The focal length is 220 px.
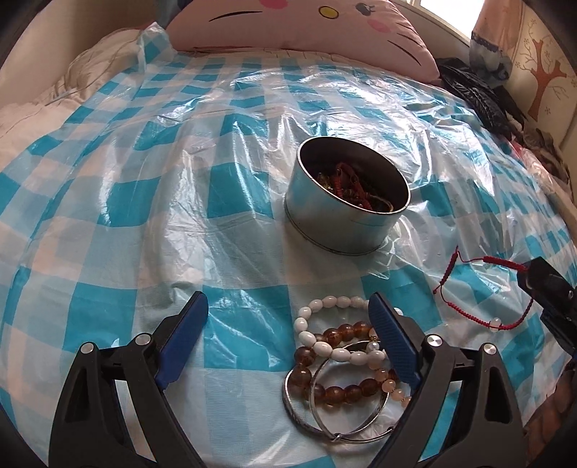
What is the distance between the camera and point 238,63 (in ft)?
1.636

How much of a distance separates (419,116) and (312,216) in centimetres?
51.1

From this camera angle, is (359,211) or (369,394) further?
(359,211)

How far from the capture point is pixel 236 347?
0.343 feet

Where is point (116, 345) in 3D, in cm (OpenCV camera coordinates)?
(-10.6, 6.9, 9.5)

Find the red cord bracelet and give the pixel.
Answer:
(499, 260)

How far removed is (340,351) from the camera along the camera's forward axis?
0.340ft

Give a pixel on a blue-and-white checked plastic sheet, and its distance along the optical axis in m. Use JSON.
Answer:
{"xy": [144, 179], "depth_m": 0.180}

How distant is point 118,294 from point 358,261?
0.584ft

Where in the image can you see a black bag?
(479, 94)

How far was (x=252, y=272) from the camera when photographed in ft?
0.470

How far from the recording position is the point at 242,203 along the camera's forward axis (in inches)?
6.73

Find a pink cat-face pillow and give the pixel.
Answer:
(299, 25)

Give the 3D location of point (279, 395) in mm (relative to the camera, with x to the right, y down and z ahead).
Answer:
(-4, 82, 92)

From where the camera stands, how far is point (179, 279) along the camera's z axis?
122mm

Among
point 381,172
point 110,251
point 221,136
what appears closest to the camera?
point 110,251

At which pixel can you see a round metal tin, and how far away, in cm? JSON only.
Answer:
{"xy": [346, 223], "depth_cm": 14.4}

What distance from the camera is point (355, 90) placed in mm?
423

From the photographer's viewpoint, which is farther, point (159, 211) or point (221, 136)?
point (221, 136)

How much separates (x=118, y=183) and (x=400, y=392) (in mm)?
285

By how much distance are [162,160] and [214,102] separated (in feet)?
0.561

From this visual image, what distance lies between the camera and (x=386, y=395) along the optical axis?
96 millimetres
